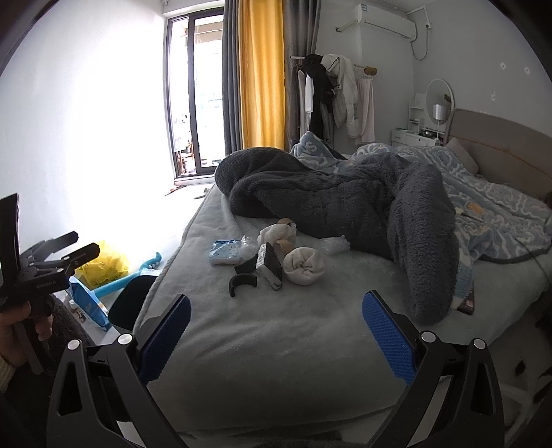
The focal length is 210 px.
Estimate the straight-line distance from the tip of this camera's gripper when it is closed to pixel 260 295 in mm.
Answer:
204

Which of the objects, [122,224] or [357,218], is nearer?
[357,218]

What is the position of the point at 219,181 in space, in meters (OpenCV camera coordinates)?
(-0.176, -0.160, 0.636)

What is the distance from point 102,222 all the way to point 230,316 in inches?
54.19

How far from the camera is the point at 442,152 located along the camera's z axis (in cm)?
111.5

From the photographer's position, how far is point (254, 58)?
1.538 meters

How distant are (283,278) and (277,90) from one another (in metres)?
2.046

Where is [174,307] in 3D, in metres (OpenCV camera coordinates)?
(-0.049, 0.036, 0.090)

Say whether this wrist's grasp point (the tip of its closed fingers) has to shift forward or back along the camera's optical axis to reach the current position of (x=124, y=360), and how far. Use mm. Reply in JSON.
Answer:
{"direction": "back", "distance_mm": 82}

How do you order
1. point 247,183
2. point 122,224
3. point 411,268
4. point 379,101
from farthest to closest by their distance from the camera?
point 379,101
point 122,224
point 247,183
point 411,268

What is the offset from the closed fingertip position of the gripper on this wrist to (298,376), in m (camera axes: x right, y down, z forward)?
(0.026, 0.133, 0.078)

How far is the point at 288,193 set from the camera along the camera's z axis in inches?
20.17

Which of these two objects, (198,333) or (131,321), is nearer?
(198,333)

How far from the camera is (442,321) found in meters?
0.225

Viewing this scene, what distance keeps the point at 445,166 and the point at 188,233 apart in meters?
1.587

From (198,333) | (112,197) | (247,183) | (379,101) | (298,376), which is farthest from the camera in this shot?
(379,101)

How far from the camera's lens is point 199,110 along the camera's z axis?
209.1 centimetres

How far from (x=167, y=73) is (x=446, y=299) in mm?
2878

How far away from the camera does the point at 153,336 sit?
0.222ft

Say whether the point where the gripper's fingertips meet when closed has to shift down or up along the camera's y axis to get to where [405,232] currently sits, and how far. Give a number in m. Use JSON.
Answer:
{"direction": "up", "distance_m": 0.037}

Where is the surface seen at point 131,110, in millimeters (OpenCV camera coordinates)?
(-1243, -1054, 1278)

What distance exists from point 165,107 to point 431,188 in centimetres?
264.3

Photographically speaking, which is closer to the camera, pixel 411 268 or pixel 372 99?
pixel 411 268

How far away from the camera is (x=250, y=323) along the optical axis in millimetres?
274

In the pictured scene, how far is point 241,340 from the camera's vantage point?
24.8 cm

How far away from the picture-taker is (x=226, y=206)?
620 millimetres

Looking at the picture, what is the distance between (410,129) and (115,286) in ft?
10.376
